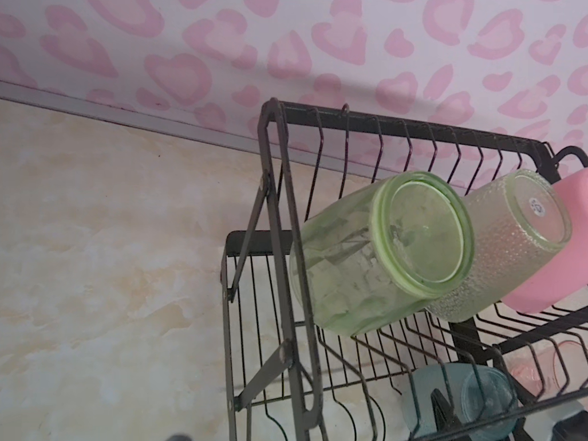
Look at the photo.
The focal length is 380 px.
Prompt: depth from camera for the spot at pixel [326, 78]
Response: 49 cm

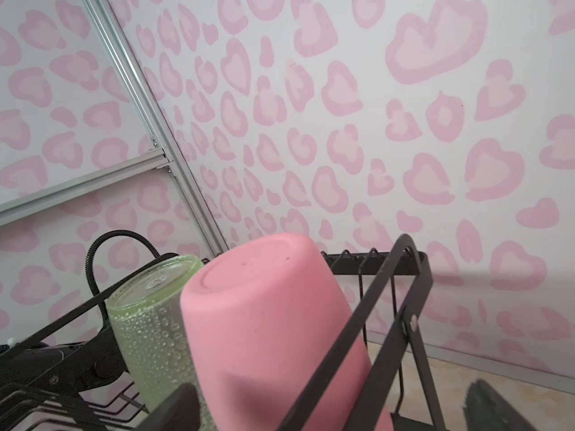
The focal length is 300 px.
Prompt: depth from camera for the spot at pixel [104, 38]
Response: 68 cm

